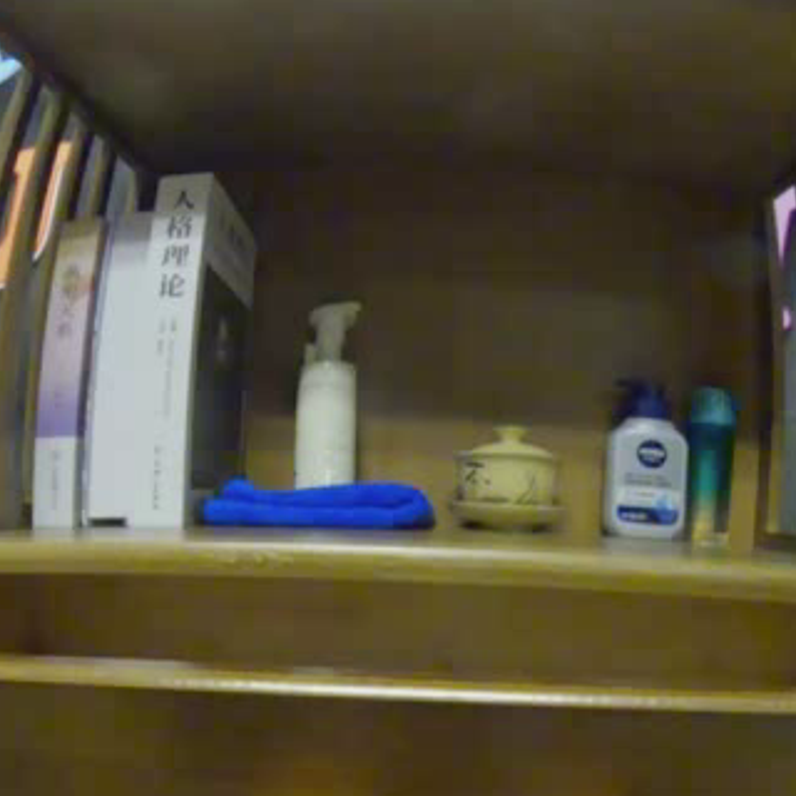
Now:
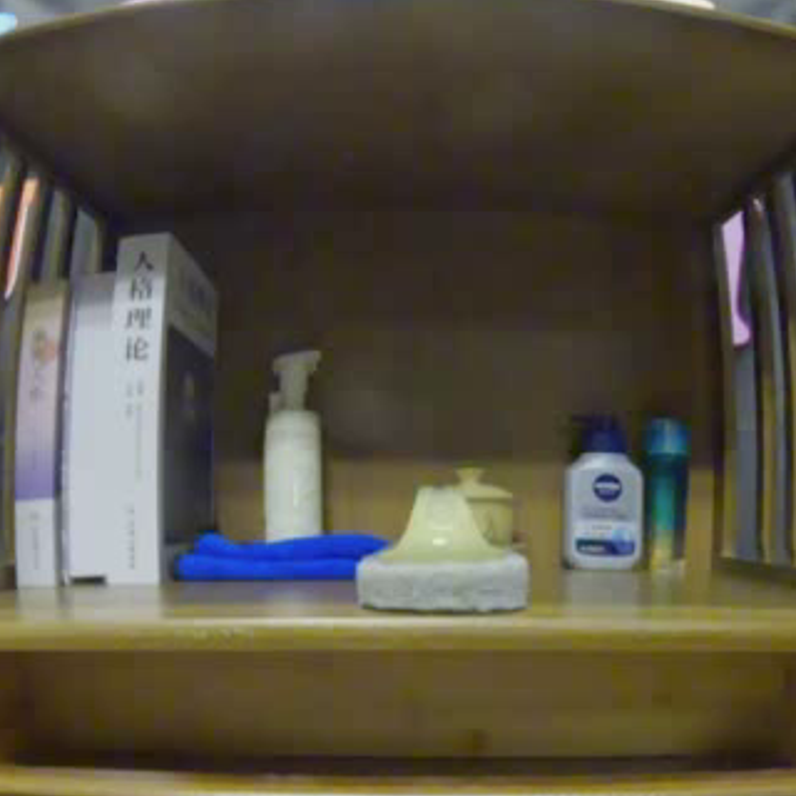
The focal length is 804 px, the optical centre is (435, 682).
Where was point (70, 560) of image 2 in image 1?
[90, 501]
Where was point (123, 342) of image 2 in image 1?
[158, 278]
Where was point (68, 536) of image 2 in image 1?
[89, 476]
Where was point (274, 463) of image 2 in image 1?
[307, 413]
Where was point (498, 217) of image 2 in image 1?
[547, 182]
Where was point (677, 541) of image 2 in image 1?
[720, 514]
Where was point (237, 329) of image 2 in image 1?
[273, 286]
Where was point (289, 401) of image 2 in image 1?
[326, 352]
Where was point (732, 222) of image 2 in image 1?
[786, 195]
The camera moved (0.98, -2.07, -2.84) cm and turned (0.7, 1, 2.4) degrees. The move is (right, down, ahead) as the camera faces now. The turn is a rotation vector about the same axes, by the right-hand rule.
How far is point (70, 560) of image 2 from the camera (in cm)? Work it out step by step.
Same point in image 1: (90, 501)
Lens distortion: too large to triangulate
Depth by eye ≈ 47.8 cm
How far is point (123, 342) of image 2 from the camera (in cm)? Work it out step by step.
Same point in image 1: (158, 278)
Lens distortion: too large to triangulate
Depth by eye ≈ 43.8 cm
